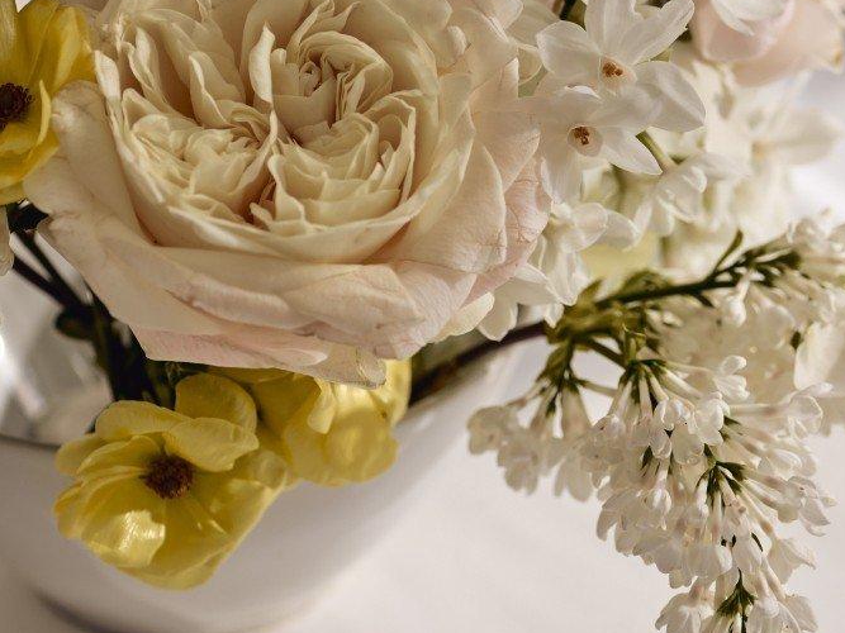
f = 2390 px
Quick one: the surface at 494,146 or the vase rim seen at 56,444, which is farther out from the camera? The vase rim seen at 56,444 is further away.
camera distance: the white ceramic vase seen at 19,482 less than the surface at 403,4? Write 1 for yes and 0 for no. 0
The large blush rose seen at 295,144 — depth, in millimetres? Looks like 478 millimetres.
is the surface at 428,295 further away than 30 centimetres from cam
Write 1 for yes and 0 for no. 1
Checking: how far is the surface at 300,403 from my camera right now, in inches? Approximately 21 inches.
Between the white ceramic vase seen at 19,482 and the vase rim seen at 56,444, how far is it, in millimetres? 15 millimetres or so.
